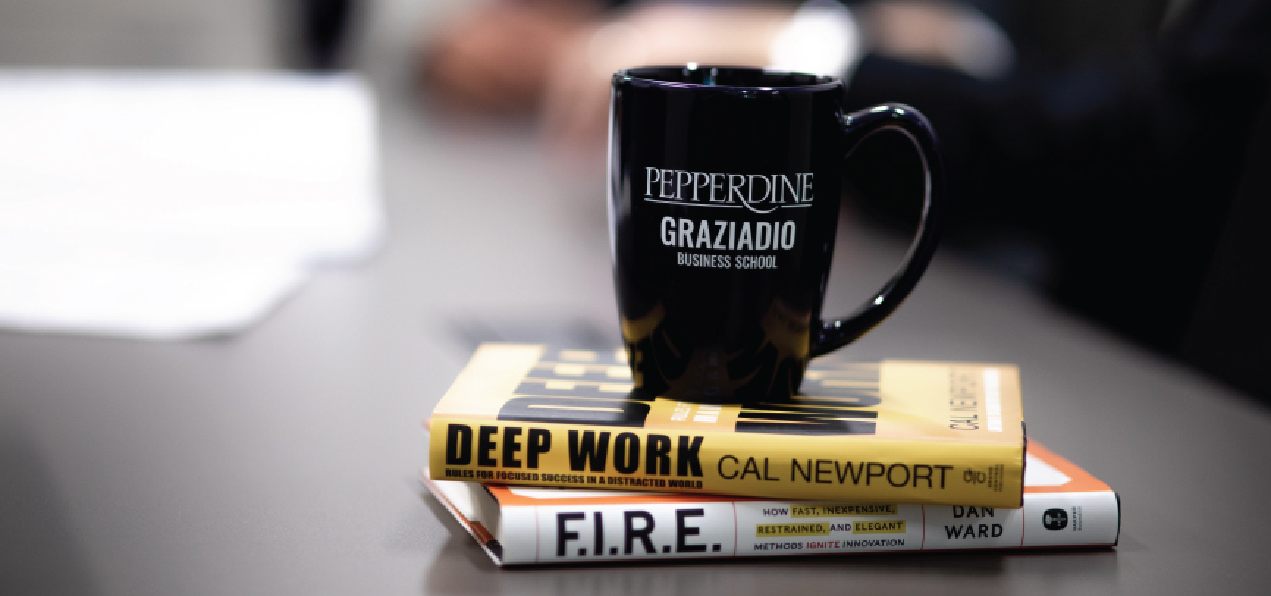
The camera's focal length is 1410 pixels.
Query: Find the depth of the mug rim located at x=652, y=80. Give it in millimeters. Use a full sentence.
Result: Looking through the camera, the mug rim located at x=652, y=80 is about 524 millimeters away.
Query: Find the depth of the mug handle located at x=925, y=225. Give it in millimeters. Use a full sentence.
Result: Looking through the camera, the mug handle located at x=925, y=225 is about 532 millimeters away.
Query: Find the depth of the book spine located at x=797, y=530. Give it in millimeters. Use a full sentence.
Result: Looking through the camera, the book spine located at x=797, y=530 is about 475 millimeters away.
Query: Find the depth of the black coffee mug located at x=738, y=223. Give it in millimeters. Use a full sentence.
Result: Looking through the camera, the black coffee mug located at x=738, y=223 is about 502 millimeters away.
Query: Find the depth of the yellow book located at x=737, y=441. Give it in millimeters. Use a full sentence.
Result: Looking through the camera, the yellow book located at x=737, y=441 is about 475 millimeters away.
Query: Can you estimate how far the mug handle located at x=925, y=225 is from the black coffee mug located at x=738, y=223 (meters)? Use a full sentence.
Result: Taking depth into account, the black coffee mug located at x=738, y=223 and the mug handle located at x=925, y=225 are 0.08 meters apart.
